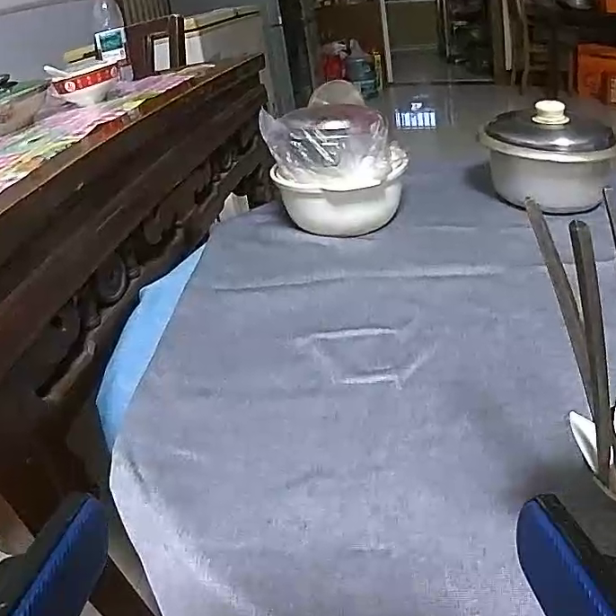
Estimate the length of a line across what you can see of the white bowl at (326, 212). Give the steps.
Actual size ≈ 15.2 cm
Edges: (284, 203), (401, 194)
Apparent size = sqrt((401 - 284)^2 + (203 - 194)^2) = 117 px
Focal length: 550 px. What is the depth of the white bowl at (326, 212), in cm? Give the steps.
Distance = focal length * actual size / apparent size = 550 * 15.2 / 117 = 71.5 cm
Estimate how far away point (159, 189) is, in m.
0.67
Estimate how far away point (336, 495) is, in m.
0.38
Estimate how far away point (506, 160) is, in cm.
68.7
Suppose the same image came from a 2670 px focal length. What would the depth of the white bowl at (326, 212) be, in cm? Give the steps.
Distance = focal length * actual size / apparent size = 2670 * 15.2 / 117 = 346.9 cm
